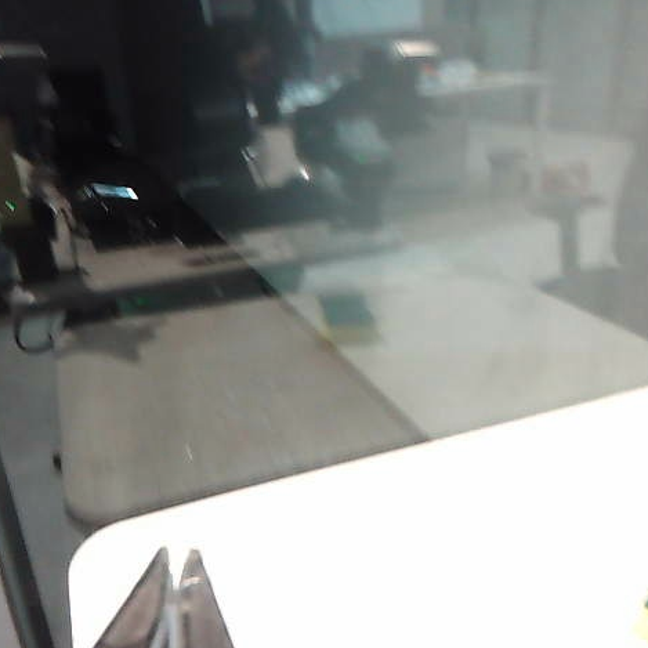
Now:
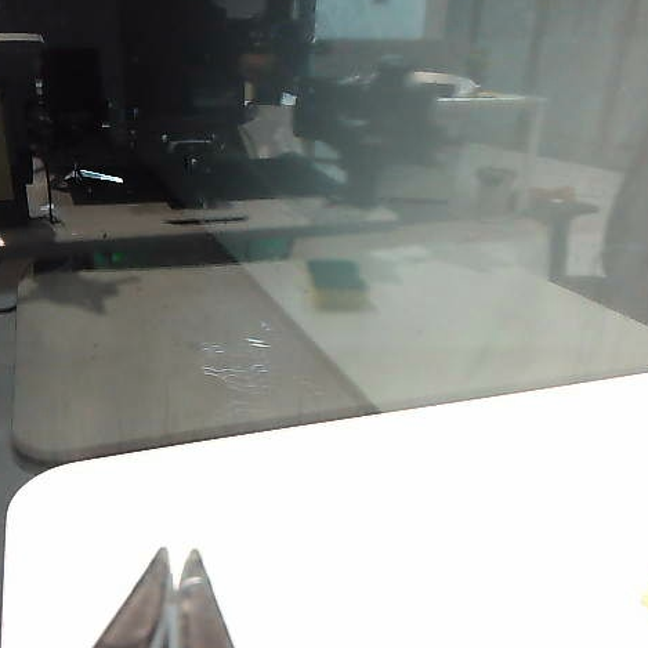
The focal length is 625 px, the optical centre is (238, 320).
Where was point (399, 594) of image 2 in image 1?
[413, 631]
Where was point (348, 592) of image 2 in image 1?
[368, 631]
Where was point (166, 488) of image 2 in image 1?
[203, 541]
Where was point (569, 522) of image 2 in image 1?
[565, 551]
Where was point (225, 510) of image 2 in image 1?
[257, 560]
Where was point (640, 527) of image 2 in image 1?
[629, 551]
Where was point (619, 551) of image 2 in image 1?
[609, 576]
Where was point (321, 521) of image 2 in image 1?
[342, 565]
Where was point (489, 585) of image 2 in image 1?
[492, 616]
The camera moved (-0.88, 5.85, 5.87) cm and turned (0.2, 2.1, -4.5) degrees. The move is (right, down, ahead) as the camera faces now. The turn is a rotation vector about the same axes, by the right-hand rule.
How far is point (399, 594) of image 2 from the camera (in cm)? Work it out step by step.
Same point in image 1: (413, 631)
Lens distortion: small
Without the rotation = (413, 631) rotated by (-0.2, -2.1, 4.5) degrees = (364, 643)
Shift in y = 643 - 594 = 49 px
Pixels from centre = 643 - 320 = 323 px
Depth = (focal length × move down - pixels from centre × move ahead) / shift = (625 × 5.85 - 323 × 5.87) / 49 = (3656.25 - 1896.01) / 49 = 1760.24 / 49 = 35.9 cm
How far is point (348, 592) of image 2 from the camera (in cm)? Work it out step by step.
Same point in image 1: (368, 631)
Lens distortion: small
Without the rotation = (368, 631) rotated by (-0.2, -2.1, 4.5) degrees = (320, 640)
Shift in y = 640 - 592 = 48 px
Pixels from centre = 640 - 320 = 320 px
Depth = (focal length × move down - pixels from centre × move ahead) / shift = (625 × 5.85 - 320 × 5.87) / 48 = (3656.25 - 1878.4) / 48 = 1777.85 / 48 = 37.0 cm
